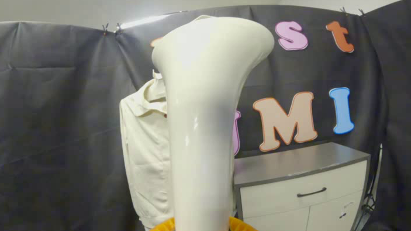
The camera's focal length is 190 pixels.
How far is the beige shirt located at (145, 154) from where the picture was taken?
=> 652 millimeters.
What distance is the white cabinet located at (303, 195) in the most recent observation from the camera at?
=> 527 millimeters.
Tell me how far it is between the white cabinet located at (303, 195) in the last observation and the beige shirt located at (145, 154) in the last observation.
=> 580 millimeters.
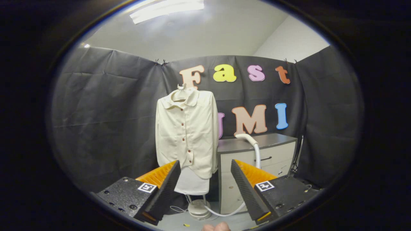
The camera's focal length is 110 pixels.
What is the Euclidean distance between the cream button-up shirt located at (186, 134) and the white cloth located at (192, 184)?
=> 366 millimeters.
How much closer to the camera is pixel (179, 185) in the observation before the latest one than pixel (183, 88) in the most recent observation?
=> 572 millimeters.
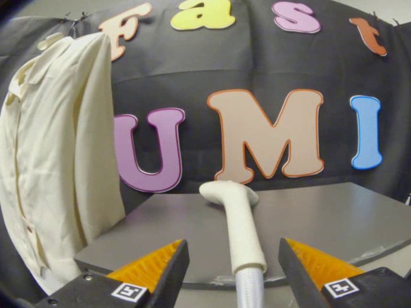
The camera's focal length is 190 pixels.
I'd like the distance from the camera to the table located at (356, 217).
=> 212 millimeters.
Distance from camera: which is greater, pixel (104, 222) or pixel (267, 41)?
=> Pixel (267, 41).
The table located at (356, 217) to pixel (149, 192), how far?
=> 611 millimeters.
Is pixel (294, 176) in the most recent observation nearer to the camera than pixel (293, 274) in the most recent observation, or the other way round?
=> Pixel (293, 274) in the most recent observation.
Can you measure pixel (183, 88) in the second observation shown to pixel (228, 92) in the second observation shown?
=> 475 millimeters.
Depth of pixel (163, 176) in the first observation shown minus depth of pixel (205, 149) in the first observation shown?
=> 543 millimeters.
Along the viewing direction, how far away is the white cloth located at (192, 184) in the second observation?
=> 524 millimeters.
